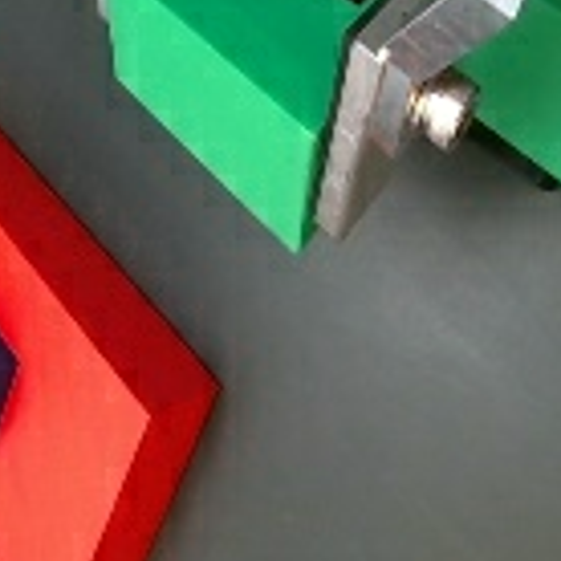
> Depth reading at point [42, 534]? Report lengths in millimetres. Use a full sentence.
The depth of point [42, 534] is 259 mm.
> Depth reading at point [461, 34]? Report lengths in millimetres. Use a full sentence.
The depth of point [461, 34] is 105 mm.
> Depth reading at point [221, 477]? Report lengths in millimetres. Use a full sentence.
The depth of point [221, 477] is 282 mm.
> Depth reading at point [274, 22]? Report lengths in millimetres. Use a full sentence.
The depth of point [274, 22] is 141 mm.
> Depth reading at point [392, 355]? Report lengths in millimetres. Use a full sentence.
The depth of point [392, 355] is 247 mm.
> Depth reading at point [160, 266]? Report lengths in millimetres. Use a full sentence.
The depth of point [160, 266] is 291 mm.
